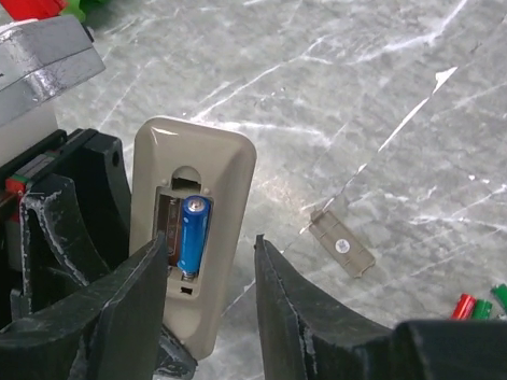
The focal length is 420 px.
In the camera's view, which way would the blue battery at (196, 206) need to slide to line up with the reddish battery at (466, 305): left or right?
Right.
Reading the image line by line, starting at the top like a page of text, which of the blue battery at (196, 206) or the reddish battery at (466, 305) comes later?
The reddish battery.
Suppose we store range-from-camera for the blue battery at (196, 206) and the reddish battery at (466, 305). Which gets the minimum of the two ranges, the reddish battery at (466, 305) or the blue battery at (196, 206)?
The blue battery.
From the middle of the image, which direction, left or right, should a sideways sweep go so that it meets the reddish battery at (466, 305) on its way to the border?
Right.
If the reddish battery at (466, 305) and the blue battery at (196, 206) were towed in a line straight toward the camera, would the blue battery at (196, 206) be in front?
Yes.
